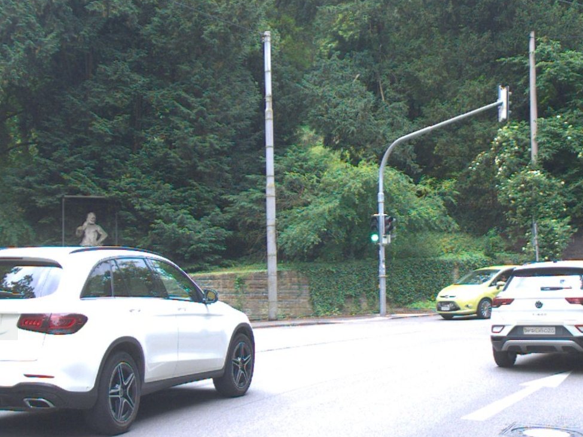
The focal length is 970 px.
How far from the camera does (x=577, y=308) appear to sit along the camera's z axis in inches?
524

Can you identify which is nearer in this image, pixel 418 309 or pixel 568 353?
pixel 568 353

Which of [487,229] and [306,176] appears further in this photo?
[487,229]

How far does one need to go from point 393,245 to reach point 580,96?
29.6 ft

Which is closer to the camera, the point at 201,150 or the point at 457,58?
the point at 201,150

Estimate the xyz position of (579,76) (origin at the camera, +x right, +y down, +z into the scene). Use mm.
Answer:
(10999, -5142, 36819)

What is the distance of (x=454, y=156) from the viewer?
150ft

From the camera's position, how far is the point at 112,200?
3554cm

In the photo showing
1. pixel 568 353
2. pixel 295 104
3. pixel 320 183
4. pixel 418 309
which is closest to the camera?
pixel 568 353

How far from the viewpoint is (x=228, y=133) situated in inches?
1402

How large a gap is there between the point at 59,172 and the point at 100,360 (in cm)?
2777

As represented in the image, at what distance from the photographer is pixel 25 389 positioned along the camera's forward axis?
24.9 ft

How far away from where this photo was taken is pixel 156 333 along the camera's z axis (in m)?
9.34

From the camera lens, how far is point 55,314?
312 inches

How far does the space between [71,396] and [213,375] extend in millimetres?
2991

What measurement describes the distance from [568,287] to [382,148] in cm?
2403

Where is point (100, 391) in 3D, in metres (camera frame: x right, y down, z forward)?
(-1.65, 1.42, 8.30)

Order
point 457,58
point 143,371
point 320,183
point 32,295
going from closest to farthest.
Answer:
point 32,295 < point 143,371 < point 320,183 < point 457,58

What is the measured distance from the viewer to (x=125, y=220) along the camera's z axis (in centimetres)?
3524

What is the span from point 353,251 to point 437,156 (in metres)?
13.3

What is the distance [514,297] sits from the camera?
45.0 ft

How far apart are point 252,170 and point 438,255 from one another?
7.94 metres

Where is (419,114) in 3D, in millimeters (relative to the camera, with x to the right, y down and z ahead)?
(5772, -4456, 43614)
